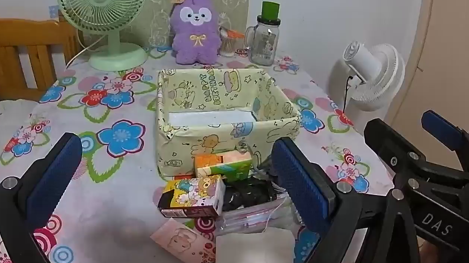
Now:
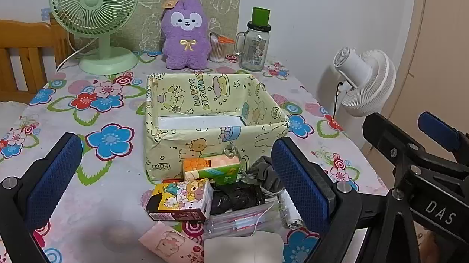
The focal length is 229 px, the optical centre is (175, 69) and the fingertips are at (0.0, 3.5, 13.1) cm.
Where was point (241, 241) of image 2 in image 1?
[251, 238]
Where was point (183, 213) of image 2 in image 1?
[195, 209]
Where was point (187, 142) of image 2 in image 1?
[199, 138]
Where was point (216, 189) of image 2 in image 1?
[228, 185]
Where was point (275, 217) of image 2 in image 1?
[286, 214]
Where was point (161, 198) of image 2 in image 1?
[173, 195]
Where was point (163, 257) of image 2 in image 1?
[175, 254]
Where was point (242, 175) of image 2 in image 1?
[254, 171]
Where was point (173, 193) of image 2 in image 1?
[185, 190]
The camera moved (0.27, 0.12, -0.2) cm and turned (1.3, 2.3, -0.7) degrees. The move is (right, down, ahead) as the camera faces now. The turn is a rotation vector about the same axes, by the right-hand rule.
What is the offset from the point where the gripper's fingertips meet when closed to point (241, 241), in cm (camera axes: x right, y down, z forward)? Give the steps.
Match in image 1: (251, 238)
Lens distortion: too large to triangulate
Estimated depth ~ 18.8 cm
Right of the camera ~ 7.1 cm
Down from the camera ~ 18.6 cm
Offset = (right, down, depth) - fingertips = (7.1, 18.6, 18.8) - (0.0, 3.5, 13.1) = (7.1, 15.1, 5.7) cm
Between the fingers? no
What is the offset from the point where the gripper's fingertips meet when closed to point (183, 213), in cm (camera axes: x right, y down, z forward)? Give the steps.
Match in image 1: (195, 209)
Lens distortion: too large to triangulate
Estimated depth ~ 22.0 cm
Right of the camera ~ 0.9 cm
Down from the camera ~ 16.1 cm
Offset = (right, down, depth) - fingertips = (0.9, 16.1, 22.0) - (0.0, 3.5, 13.1) = (0.9, 12.6, 8.9) cm
Between the fingers? no
